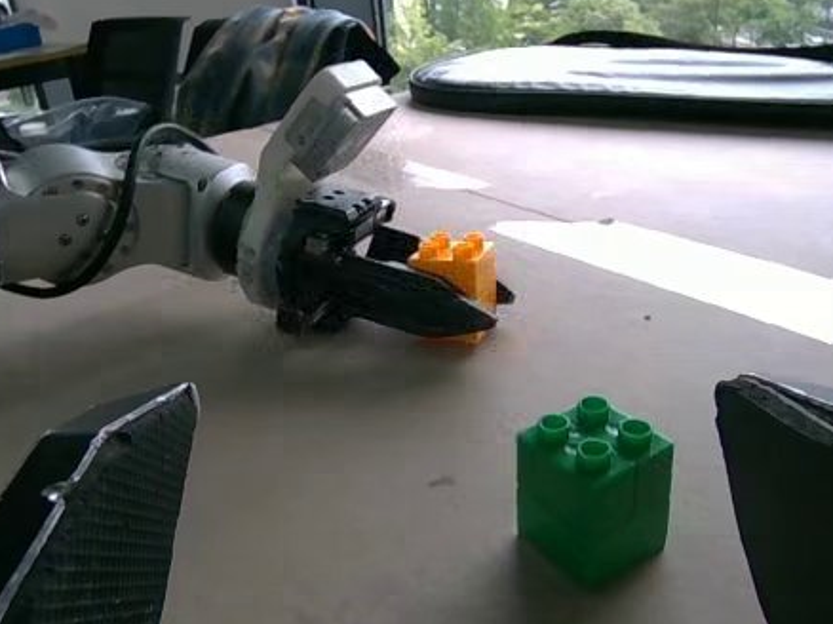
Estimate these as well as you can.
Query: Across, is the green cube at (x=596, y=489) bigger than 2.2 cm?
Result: yes
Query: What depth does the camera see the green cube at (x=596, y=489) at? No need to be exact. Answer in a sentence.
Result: The green cube at (x=596, y=489) sits 19 cm from the camera.
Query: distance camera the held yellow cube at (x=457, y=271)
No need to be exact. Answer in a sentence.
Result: The held yellow cube at (x=457, y=271) is at a depth of 33 cm.
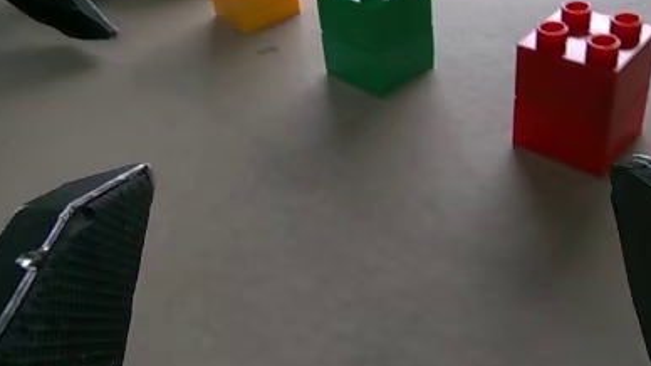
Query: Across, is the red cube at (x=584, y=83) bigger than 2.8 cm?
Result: yes
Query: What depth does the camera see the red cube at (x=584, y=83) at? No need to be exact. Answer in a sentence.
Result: The red cube at (x=584, y=83) sits 19 cm from the camera.
